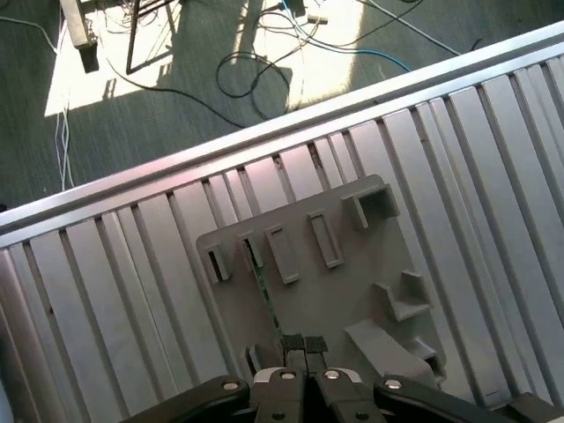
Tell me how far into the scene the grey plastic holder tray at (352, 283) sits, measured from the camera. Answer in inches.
14.3

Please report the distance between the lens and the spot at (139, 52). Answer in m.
1.211

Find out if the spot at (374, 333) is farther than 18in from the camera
no

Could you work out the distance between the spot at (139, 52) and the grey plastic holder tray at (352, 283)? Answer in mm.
1207

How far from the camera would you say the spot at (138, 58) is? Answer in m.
1.211

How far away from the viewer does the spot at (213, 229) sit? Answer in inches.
14.5

